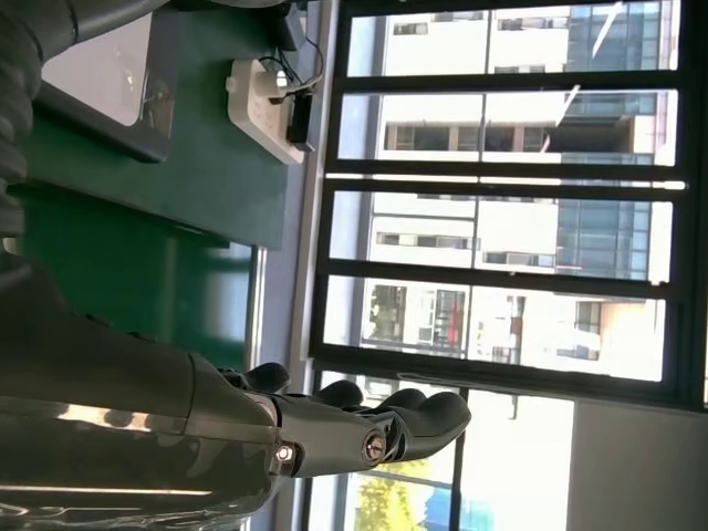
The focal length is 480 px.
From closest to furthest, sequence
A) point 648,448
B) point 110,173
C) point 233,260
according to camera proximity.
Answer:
point 110,173 → point 233,260 → point 648,448

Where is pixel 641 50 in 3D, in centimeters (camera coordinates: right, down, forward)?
(163.4, -122.6, 274.5)

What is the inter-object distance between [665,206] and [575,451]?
145.1cm

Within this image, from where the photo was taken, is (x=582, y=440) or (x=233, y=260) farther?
(x=582, y=440)

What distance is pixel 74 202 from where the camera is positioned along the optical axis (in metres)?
0.457

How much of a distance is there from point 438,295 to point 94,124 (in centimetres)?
274.1

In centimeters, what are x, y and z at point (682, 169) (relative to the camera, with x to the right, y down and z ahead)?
(180.2, -52.6, 264.9)

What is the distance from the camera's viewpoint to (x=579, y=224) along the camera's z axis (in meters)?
2.789

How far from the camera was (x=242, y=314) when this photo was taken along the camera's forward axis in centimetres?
84.3

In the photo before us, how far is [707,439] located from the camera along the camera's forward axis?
2488 millimetres

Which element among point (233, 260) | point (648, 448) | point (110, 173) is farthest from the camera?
point (648, 448)

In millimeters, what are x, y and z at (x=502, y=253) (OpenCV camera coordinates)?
(896, -69, 2903)

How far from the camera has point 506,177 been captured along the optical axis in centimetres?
292.4

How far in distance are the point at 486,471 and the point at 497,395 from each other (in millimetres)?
452

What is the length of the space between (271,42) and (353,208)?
242.7 cm

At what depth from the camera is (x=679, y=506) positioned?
248.1 centimetres

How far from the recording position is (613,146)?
9.071 ft

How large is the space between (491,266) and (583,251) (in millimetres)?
515

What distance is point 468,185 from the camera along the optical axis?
2966 millimetres

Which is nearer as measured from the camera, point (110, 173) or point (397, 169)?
point (110, 173)

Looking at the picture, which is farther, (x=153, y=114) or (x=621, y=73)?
(x=621, y=73)

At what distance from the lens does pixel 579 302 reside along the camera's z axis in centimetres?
276.0

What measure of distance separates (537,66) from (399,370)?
2033 millimetres
